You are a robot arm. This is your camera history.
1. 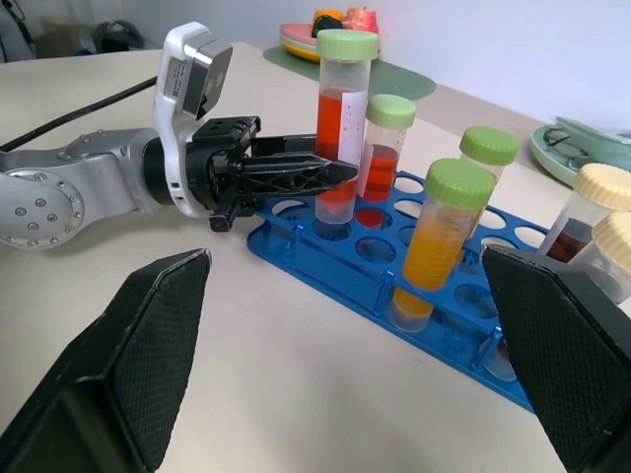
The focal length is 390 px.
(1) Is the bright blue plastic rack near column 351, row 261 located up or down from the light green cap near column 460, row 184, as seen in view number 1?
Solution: Down
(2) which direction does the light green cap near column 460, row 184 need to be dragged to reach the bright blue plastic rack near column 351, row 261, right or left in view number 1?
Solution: Left
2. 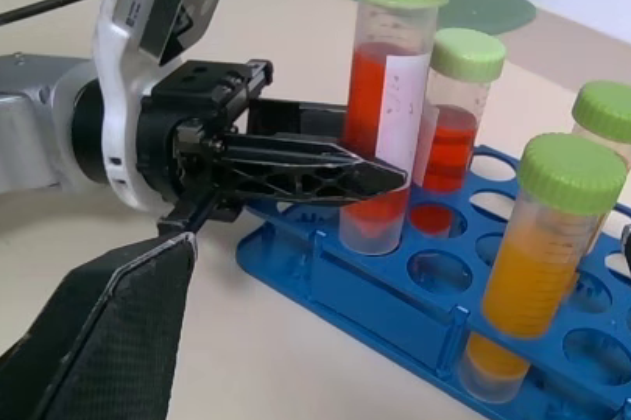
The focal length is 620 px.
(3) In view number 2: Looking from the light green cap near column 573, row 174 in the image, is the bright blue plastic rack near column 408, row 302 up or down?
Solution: Down
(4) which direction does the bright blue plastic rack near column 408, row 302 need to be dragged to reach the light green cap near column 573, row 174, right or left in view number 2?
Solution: Right
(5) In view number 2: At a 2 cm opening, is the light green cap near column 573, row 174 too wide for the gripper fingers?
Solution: Yes
